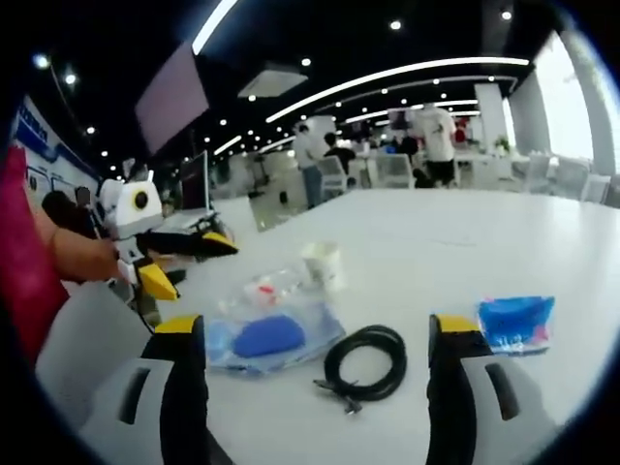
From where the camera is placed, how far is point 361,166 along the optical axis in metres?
3.63

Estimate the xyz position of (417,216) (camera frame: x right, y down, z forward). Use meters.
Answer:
(0.345, -0.040, 0.628)

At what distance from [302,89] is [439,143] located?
312.4cm

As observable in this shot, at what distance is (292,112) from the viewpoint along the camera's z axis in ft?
15.65

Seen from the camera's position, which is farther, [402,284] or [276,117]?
[276,117]

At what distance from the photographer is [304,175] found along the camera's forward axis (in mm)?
3738

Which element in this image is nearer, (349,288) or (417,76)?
(349,288)

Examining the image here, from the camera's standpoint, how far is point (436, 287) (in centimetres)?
30.2

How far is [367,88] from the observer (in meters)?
4.23

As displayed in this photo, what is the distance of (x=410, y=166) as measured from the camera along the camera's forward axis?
229.4cm

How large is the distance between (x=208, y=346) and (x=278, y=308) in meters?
0.14

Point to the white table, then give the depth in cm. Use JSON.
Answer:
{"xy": [465, 242], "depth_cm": 39.9}

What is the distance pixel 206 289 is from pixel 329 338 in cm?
37.5

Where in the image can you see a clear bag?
(271, 334)

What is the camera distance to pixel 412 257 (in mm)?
415

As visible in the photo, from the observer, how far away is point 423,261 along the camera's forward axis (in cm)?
38.8

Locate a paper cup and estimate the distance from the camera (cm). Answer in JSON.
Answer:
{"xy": [324, 263], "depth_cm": 34.7}

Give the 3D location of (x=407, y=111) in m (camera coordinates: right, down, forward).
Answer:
(1.466, -1.834, 2.621)

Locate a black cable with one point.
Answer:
(366, 360)

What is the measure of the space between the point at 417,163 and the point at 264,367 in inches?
110.11

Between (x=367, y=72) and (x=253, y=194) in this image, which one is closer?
(x=367, y=72)
